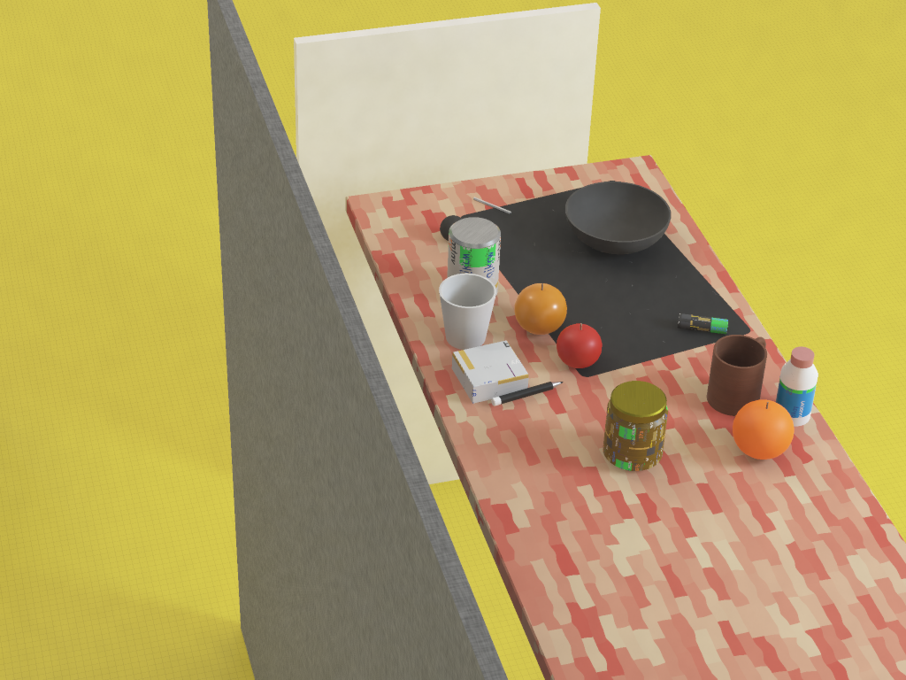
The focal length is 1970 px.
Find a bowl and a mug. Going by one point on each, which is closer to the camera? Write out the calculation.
Bowl: at (618, 216), depth ~ 300.4 cm
Mug: at (736, 373), depth ~ 261.3 cm
Compare the depths: 261.3 < 300.4
Answer: mug
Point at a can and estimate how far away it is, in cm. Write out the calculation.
Position in the image: (474, 249)
Edges: (448, 254), (499, 257)
Size in the image = sqrt((499 - 448)**2 + (257 - 254)**2) = 51 px
Actual size ~ 7.3 cm
Distance = focal length * actual size / size in the image = 1970 * 7.3 / 51 = 282.0 cm
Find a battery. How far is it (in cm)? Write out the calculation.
Position in the image: (702, 323)
Edges: (679, 320), (727, 326)
Size in the image = sqrt((727 - 679)**2 + (326 - 320)**2) = 48 px
Actual size ~ 6.9 cm
Distance = focal length * actual size / size in the image = 1970 * 6.9 / 48 = 283.2 cm
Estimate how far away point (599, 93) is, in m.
5.068
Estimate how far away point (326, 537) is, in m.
2.472
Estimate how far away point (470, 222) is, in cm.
280.3
